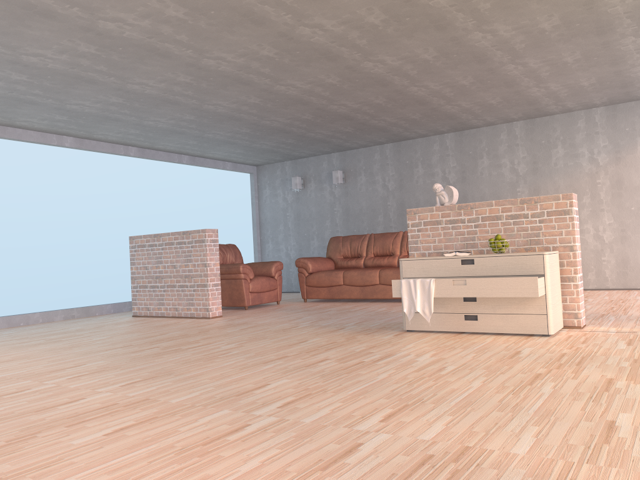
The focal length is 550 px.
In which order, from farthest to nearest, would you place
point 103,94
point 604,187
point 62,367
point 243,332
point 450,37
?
point 604,187 → point 103,94 → point 243,332 → point 450,37 → point 62,367

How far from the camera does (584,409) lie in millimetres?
2241

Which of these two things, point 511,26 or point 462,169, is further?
point 462,169

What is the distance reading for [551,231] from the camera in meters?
4.40

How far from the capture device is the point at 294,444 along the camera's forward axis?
78.8 inches

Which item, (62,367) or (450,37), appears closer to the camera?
(62,367)

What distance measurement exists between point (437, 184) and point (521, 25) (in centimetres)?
146

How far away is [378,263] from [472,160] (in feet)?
7.17

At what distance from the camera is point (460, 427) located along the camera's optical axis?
2.09 meters

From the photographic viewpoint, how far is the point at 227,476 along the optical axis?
174 centimetres

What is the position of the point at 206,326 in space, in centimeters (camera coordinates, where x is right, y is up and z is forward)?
(-118, -90, 576)

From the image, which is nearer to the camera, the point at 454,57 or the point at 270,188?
the point at 454,57

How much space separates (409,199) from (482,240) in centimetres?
439

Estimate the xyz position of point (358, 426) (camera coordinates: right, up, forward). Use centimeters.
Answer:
(15, -73, 217)

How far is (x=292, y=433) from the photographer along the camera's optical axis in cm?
213

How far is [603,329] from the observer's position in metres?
4.20

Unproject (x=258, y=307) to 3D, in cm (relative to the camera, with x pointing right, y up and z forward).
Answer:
(-86, -93, 771)

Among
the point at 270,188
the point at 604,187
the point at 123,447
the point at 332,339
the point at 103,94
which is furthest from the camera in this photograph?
the point at 270,188

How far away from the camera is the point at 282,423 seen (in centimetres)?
227

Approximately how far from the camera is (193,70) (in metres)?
5.19

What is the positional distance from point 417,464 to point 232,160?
8731 mm

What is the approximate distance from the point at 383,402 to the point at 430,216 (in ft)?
8.94

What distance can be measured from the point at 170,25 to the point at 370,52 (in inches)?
70.1
